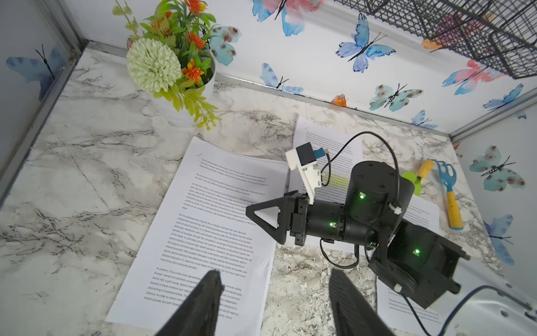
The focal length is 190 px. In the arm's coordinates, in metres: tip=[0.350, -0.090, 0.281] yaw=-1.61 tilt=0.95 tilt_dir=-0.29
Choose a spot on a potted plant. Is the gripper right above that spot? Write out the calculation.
Potted plant: at (170, 60)
Going straight down, the gripper lands at: (221, 270)
Gap right in the image ≈ -0.105 m
Gap up in the image ≈ 0.239 m
Image right, in the arm's axes = (cos(yaw), sin(yaw)) = (cos(-1.61), sin(-1.61)) = (-0.039, -0.999)
Image up, in the arm's axes = (-sin(yaw), cos(yaw)) = (0.999, -0.039)
Move = gap right × image right + gap up × image up = -0.105 × (-0.039, -0.999) + 0.239 × (0.999, -0.039) = (0.243, 0.096) m
Target = tip + move = (0.350, -0.090) + (0.243, 0.096) = (0.593, 0.006) m
Distance to move = √(0.243² + 0.096²) = 0.261 m
Lined up (within 0.02 m)? 0.261 ≥ 0.02, so no
